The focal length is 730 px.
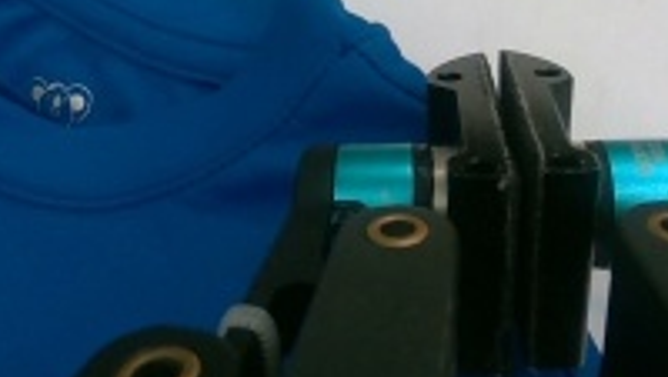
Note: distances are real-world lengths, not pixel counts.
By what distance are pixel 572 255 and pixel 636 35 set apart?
10.3 centimetres

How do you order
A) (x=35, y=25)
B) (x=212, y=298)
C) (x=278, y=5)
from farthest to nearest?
(x=35, y=25)
(x=278, y=5)
(x=212, y=298)

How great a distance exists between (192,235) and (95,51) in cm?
5.9

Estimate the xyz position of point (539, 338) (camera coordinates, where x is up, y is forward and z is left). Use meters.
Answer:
(-0.019, 0.089, -0.026)

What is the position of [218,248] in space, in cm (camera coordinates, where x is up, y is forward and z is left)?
(-1.1, 14.5, 2.2)

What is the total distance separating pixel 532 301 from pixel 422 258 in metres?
0.025

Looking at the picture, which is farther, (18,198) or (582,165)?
(18,198)

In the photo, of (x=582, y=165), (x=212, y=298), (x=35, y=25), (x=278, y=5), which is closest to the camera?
(x=582, y=165)

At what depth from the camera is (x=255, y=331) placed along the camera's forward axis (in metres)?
0.069

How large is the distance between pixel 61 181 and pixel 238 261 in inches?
1.71

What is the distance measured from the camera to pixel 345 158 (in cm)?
9.2

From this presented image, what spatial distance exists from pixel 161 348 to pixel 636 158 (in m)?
0.058

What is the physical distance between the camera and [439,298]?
64mm

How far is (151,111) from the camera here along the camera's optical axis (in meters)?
0.167

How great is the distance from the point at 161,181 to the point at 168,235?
1.2cm

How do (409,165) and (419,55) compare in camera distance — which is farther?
(419,55)

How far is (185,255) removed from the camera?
144 mm

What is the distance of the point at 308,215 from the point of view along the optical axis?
8.7 centimetres

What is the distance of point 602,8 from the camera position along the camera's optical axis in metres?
0.171

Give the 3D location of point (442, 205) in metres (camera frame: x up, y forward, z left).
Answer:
(-0.002, 0.087, -0.013)

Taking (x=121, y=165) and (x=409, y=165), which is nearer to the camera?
(x=409, y=165)

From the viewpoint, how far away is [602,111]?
0.159m

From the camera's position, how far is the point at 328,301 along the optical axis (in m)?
0.065
